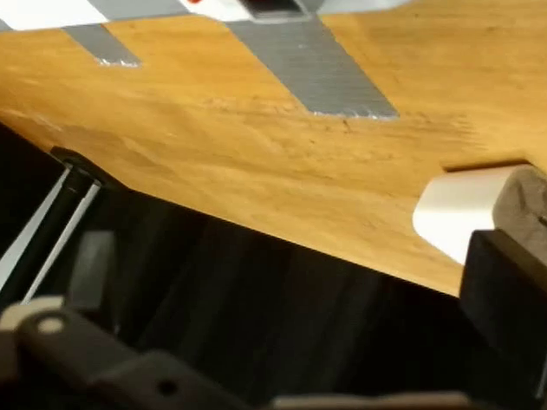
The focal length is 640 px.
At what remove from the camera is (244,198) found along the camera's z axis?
486mm

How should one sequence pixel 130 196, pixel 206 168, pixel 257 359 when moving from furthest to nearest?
pixel 130 196 → pixel 257 359 → pixel 206 168

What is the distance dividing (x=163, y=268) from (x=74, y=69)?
373 mm

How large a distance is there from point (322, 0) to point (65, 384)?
0.09m

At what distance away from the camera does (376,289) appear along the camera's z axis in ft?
1.75

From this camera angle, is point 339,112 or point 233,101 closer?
point 339,112

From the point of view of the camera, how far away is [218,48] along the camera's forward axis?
25.7 cm

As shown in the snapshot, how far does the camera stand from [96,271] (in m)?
0.13

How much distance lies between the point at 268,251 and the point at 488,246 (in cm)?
50.9

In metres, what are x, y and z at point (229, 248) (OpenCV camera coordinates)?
(-0.050, 0.048, 0.704)

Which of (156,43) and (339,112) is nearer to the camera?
(339,112)

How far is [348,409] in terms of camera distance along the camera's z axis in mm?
94

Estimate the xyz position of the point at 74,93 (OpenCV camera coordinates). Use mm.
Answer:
(-144, -82, 452)

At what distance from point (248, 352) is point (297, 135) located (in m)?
0.38

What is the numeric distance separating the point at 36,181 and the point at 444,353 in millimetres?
575

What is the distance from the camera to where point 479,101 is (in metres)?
0.20

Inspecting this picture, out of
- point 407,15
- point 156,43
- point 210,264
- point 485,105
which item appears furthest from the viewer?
point 210,264

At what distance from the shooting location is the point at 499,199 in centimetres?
21.5

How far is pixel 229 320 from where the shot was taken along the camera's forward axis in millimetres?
669

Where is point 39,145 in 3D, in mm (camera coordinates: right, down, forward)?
(-304, -78, 800)

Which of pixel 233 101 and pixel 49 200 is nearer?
pixel 233 101

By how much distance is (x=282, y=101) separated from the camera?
0.905 feet
